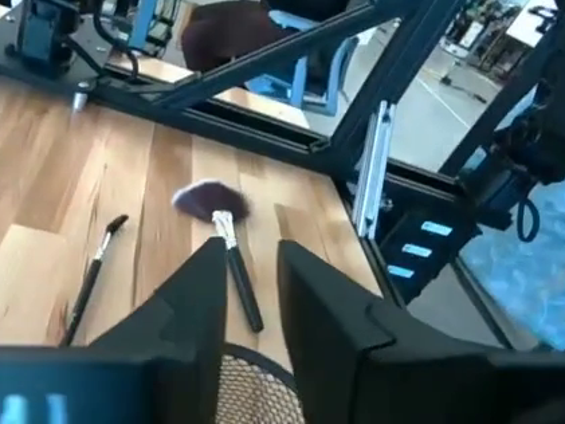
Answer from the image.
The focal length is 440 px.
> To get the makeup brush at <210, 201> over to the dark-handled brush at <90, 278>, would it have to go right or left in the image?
left
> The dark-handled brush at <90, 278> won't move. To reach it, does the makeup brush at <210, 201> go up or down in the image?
down
